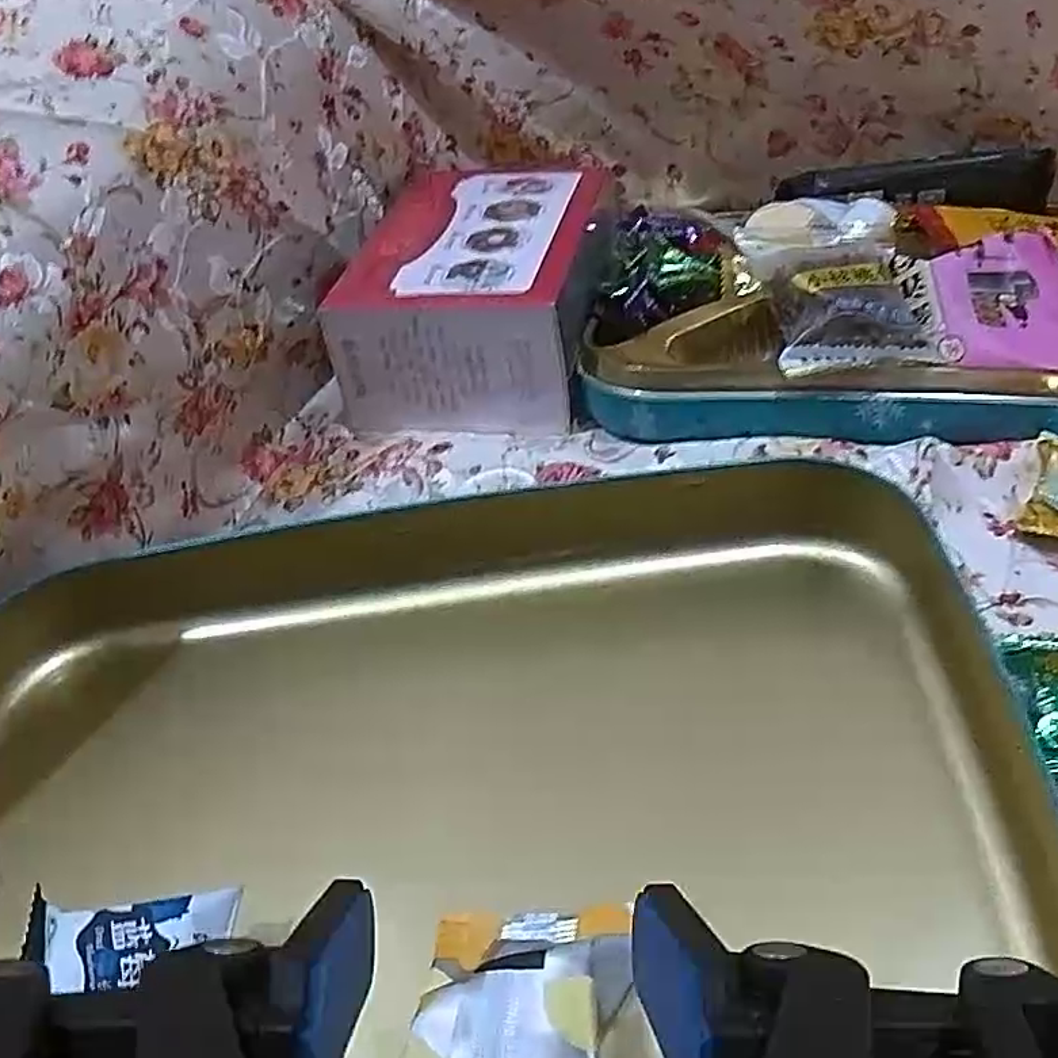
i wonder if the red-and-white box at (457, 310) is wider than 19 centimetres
No.
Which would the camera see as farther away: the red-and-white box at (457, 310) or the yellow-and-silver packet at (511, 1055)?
red-and-white box
